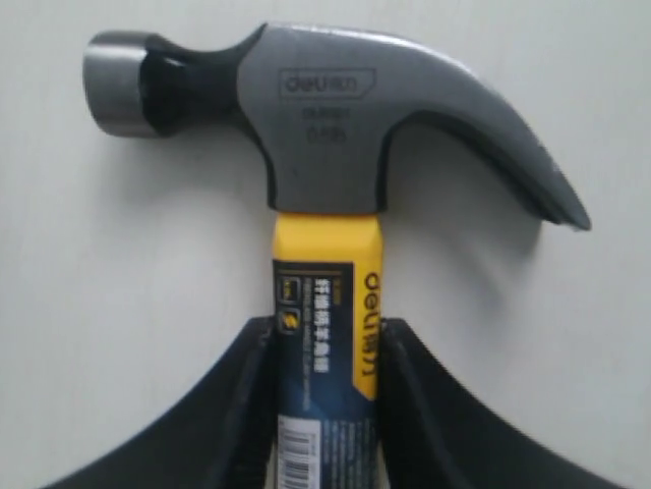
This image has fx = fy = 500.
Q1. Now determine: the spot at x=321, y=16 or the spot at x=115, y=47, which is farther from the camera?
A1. The spot at x=321, y=16

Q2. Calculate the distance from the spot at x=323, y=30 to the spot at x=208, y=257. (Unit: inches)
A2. Around 2.4 in

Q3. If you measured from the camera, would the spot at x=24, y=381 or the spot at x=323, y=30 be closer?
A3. The spot at x=323, y=30

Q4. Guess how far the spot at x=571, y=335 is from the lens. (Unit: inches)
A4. Around 5.0 in

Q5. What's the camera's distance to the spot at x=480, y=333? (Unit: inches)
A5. Around 5.0 in

